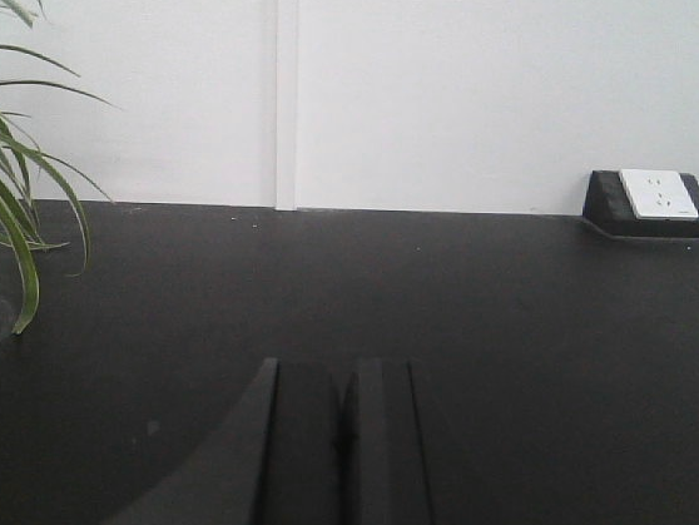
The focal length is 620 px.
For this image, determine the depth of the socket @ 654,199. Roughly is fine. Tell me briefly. Depth: 834 millimetres.
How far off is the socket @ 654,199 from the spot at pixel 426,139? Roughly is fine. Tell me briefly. 314 millimetres or so.
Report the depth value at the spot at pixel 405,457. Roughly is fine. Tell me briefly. Roughly 90 millimetres from the viewpoint.
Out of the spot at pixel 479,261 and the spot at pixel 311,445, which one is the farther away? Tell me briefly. The spot at pixel 479,261, I'd say.
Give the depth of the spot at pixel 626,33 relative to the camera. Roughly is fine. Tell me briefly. Maybe 810 millimetres.
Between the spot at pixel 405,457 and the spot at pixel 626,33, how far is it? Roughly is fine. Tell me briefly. They're about 867 millimetres apart.
